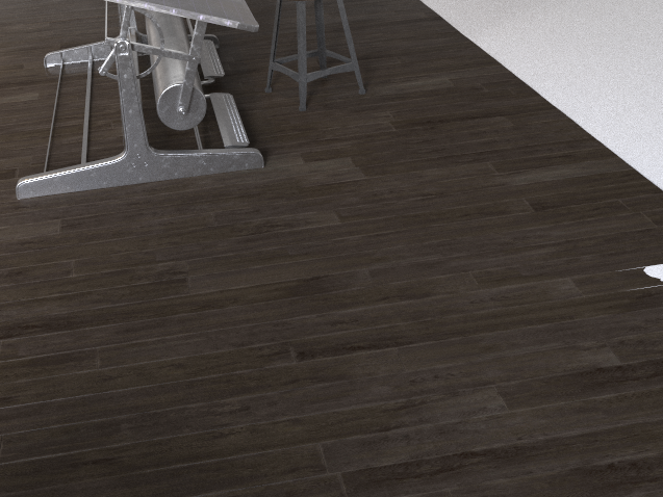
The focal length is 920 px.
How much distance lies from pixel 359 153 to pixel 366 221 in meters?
0.60

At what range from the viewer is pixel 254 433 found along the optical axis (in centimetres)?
230

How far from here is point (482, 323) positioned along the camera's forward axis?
2676 millimetres

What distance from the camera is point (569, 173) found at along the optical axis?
3525mm

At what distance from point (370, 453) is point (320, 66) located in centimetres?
276

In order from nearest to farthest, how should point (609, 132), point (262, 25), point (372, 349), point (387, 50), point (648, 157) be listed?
point (372, 349), point (648, 157), point (609, 132), point (387, 50), point (262, 25)

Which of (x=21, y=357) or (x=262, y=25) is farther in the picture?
(x=262, y=25)

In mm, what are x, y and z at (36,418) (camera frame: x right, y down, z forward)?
(-763, 441, 2371)

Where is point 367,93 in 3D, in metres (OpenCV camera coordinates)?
(0.17, -0.75, 4.40)

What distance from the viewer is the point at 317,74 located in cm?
423

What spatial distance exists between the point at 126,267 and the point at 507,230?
1.29 meters

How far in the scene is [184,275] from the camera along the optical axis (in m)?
2.98

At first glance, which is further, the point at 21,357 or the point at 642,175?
the point at 642,175

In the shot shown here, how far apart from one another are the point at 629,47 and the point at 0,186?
3.20 metres

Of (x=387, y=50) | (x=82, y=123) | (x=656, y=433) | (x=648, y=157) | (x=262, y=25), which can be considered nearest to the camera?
(x=656, y=433)

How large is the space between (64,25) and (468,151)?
3.22m

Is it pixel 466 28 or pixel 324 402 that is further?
pixel 466 28

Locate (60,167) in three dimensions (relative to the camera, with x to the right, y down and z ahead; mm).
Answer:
(-1130, -336, 3781)

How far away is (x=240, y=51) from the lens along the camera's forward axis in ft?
16.7

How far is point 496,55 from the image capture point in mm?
4802

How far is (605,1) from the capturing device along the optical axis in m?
5.60

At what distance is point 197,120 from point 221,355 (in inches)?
53.0

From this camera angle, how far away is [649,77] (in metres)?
4.41
